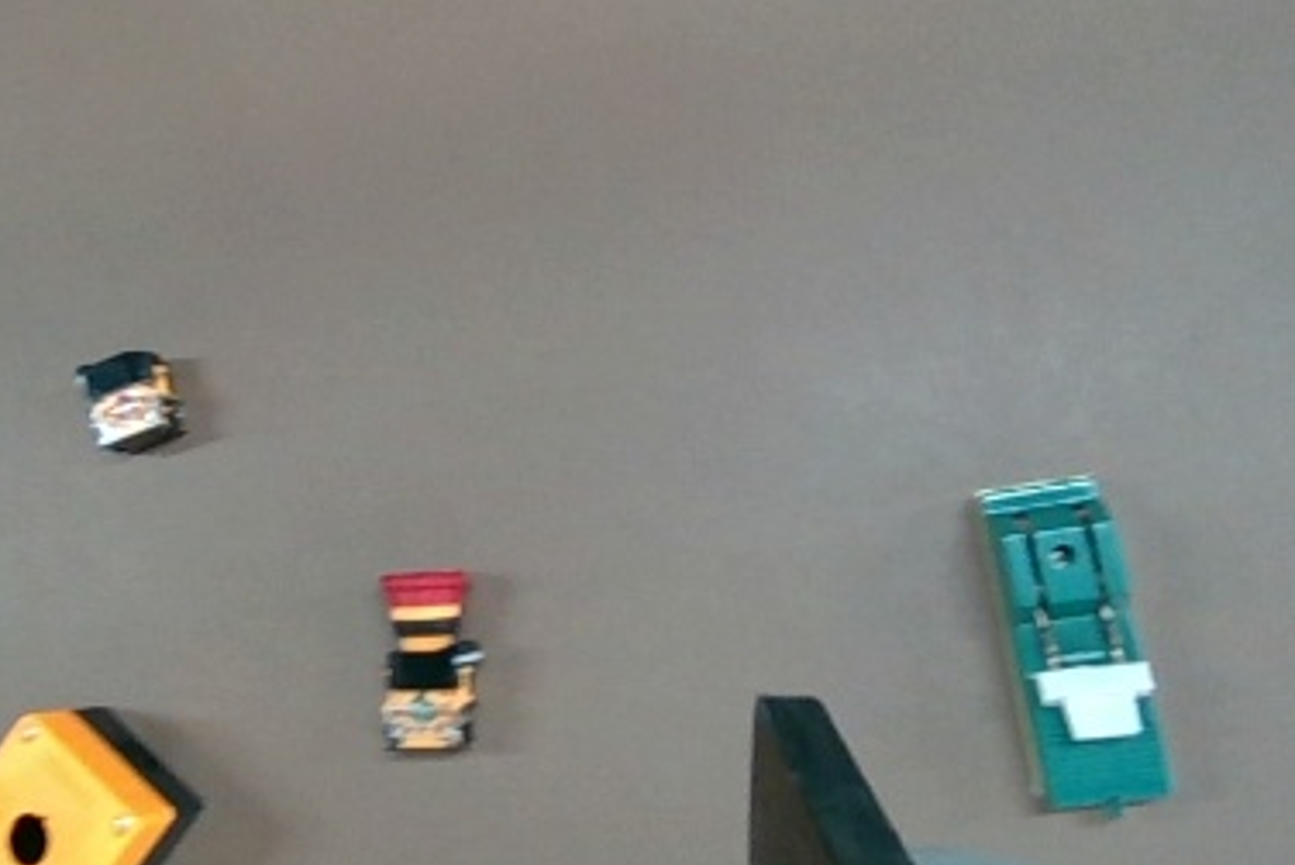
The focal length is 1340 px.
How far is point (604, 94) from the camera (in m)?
0.640
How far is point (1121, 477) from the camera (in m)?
0.542
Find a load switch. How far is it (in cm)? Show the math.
Pixel: (1069, 649)
Edge pixels: (1042, 482), (1110, 810)
Size in pixels = √((1110 − 1042)² + (810 − 482)²) = 335 px
Physical size ≈ 12.1 cm
Depth = focal length × physical size / size in pixels = 1340 × 12.1 / 335 = 48.4 cm
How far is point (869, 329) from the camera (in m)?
0.582
